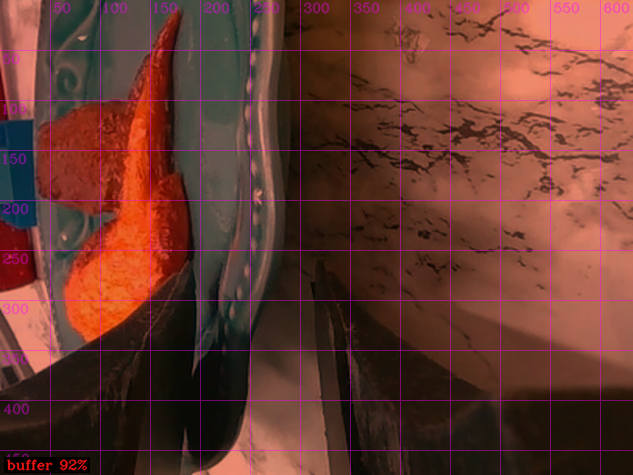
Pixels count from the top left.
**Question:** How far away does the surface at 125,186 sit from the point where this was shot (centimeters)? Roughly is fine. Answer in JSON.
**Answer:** {"value_cm": 17}

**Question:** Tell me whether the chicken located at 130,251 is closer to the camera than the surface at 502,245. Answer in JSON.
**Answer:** {"value": false}

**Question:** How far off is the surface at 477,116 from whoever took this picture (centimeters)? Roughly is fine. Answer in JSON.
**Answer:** {"value_cm": 11}

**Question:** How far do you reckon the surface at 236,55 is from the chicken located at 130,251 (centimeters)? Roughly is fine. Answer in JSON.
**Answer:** {"value_cm": 6}

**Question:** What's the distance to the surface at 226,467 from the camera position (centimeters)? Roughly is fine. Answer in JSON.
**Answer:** {"value_cm": 22}

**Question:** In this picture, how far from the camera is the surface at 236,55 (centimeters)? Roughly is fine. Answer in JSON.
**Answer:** {"value_cm": 14}

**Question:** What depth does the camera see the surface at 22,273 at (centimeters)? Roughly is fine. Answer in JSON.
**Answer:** {"value_cm": 40}

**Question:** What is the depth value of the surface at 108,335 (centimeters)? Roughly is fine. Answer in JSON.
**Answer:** {"value_cm": 10}

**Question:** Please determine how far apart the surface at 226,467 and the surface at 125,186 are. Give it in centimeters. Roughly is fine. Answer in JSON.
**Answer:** {"value_cm": 11}

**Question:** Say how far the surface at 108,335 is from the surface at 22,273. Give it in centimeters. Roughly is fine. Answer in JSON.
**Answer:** {"value_cm": 33}

